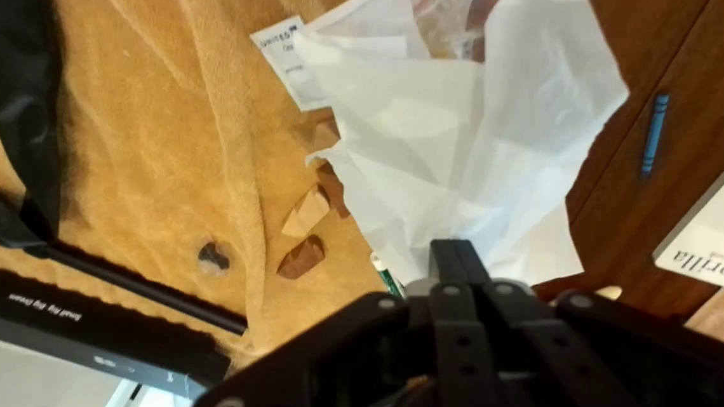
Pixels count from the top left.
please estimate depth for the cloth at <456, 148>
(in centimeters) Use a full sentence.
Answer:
From the viewpoint of this photo, the cloth at <456, 148> is 16.2 cm away.
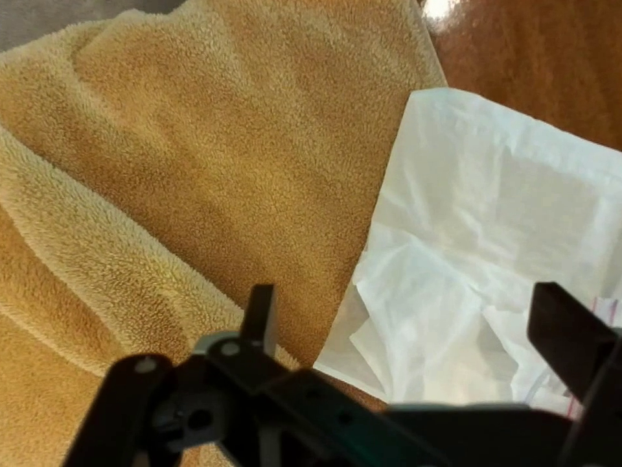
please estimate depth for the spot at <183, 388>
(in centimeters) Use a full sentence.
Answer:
From the viewpoint of this photo, the spot at <183, 388> is 11.0 cm away.
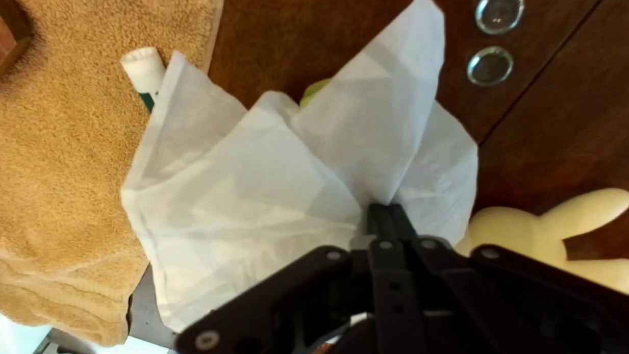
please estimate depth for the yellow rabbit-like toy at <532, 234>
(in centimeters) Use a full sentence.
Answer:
From the viewpoint of this photo, the yellow rabbit-like toy at <532, 234> is 20.1 cm away.
